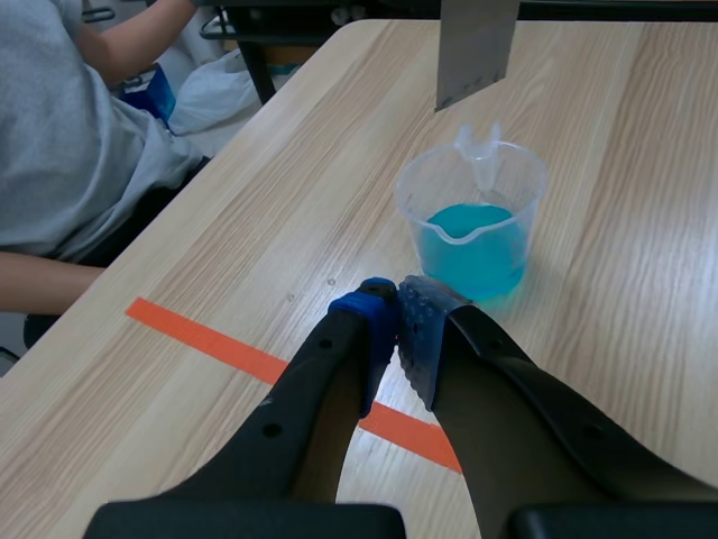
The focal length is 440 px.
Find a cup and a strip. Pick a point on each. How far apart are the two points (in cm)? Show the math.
Cup: at (467, 197), depth ~ 33.9 cm
Strip: at (422, 438), depth ~ 27.4 cm
Offset in the image plane ~ 16.8 cm
Depth offset = 33.9 - 27.4 = 6.5 cm
Distance = sqrt(offset in the image plane**2 + depth offset**2) = sqrt(16.8**2 + 6.5**2) = 18.0 cm
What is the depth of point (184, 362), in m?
0.347
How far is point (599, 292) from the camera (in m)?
0.309
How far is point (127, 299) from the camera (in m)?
0.403
